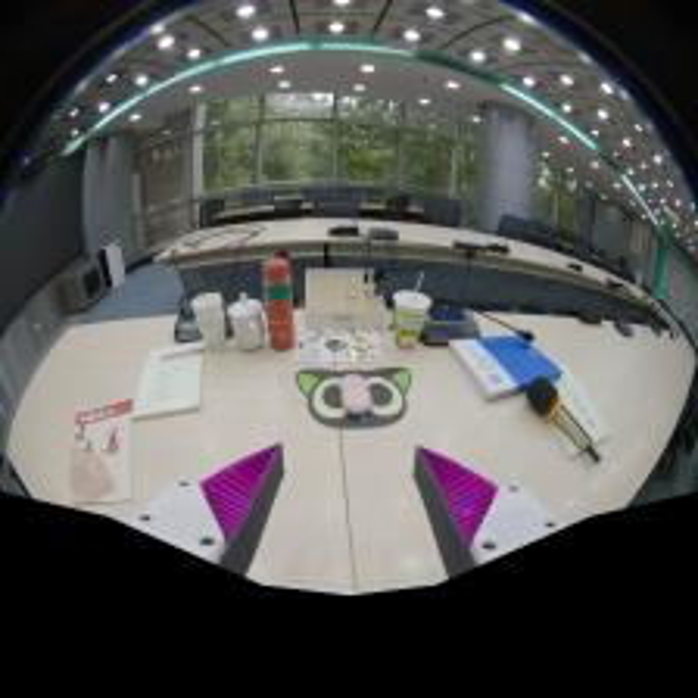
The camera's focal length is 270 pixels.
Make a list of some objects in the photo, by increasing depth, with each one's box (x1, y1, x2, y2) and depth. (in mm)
black microphone: [527, 377, 601, 461]; 471 mm
pink computer mouse: [340, 374, 371, 414]; 531 mm
red and white booklet: [134, 343, 203, 418]; 539 mm
red thermos bottle: [262, 259, 296, 352]; 556 mm
cat face mouse pad: [296, 368, 411, 430]; 583 mm
white paper cup: [190, 293, 227, 352]; 591 mm
white lidded mug: [227, 293, 265, 349]; 596 mm
blue and white book: [449, 337, 561, 399]; 606 mm
white paper cup: [393, 290, 430, 349]; 606 mm
colorful sticker sheet: [296, 330, 380, 361]; 694 mm
beige desk organizer: [305, 268, 386, 330]; 771 mm

